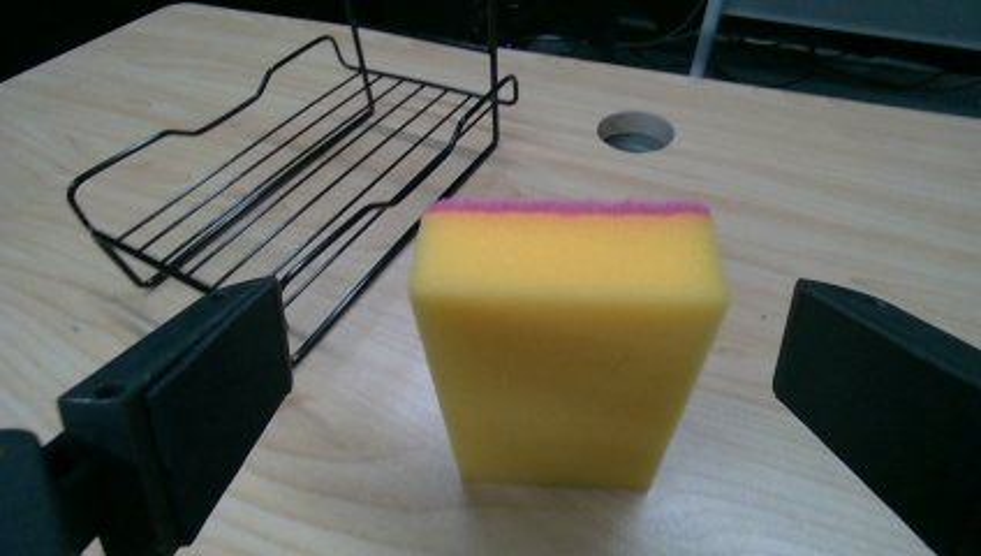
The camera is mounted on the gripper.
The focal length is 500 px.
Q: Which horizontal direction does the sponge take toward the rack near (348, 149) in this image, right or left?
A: left
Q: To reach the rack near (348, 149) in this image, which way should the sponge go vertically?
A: up
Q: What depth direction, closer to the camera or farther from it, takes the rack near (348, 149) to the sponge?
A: closer
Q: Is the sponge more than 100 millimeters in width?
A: no
